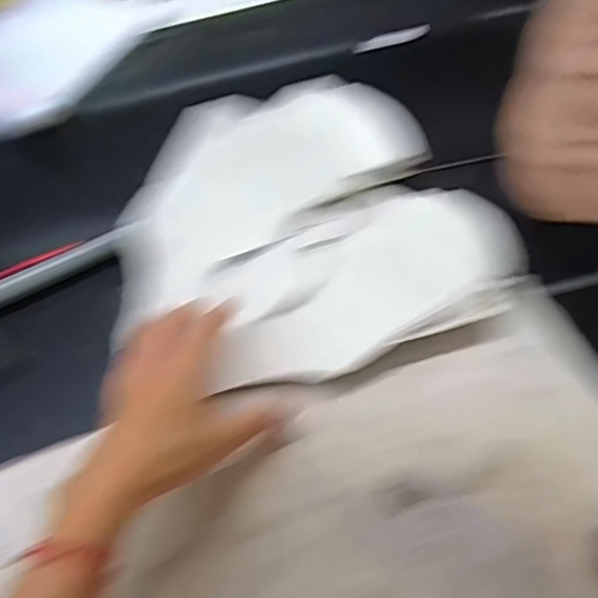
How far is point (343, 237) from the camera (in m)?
0.46
